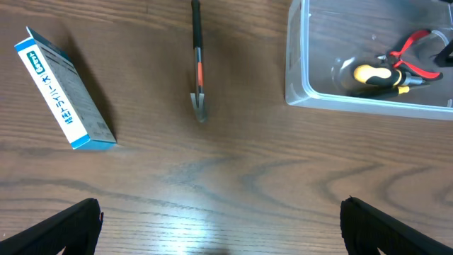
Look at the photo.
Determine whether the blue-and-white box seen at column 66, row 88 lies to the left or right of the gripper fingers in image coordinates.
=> Left
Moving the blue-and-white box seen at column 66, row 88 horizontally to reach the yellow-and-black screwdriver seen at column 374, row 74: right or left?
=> Right
